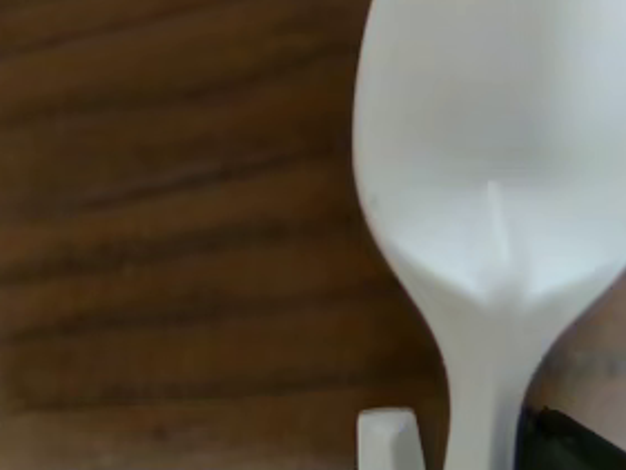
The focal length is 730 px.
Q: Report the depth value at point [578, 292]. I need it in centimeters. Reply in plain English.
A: Measured from the camera, point [578, 292] is 9.4 centimeters away.
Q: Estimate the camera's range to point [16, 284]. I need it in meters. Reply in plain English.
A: Seen from the camera, point [16, 284] lies at a depth of 0.098 meters.
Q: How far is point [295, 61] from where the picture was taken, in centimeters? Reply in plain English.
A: In camera coordinates, point [295, 61] has a depth of 9.3 centimeters.
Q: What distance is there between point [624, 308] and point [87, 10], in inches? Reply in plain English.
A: The Euclidean distance from point [624, 308] to point [87, 10] measures 3.2 inches.
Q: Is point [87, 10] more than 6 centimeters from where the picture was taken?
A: yes
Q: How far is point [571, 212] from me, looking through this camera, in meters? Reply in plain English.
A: Point [571, 212] sits 0.092 meters from the camera.
